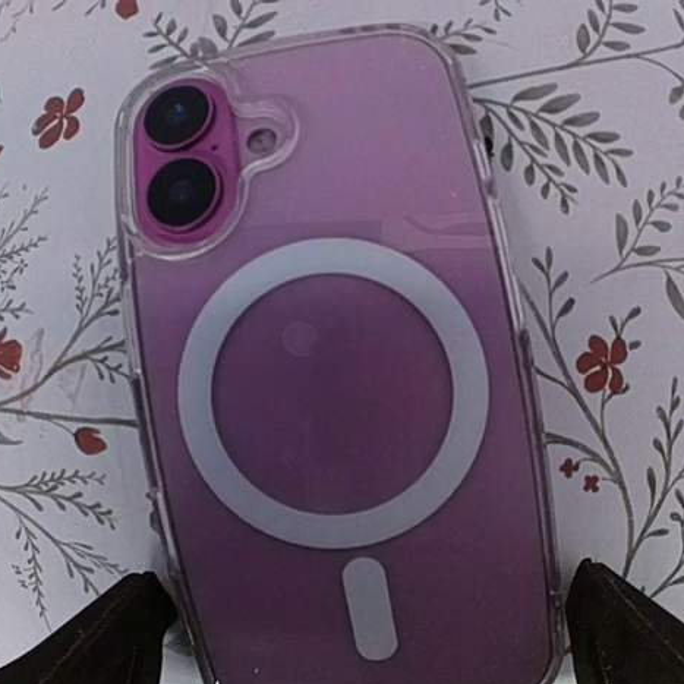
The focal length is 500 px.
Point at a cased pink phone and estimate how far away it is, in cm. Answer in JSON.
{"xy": [334, 381], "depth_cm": 9.6}
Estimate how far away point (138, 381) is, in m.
0.10
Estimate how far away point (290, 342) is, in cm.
9.7
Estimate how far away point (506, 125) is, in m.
0.10
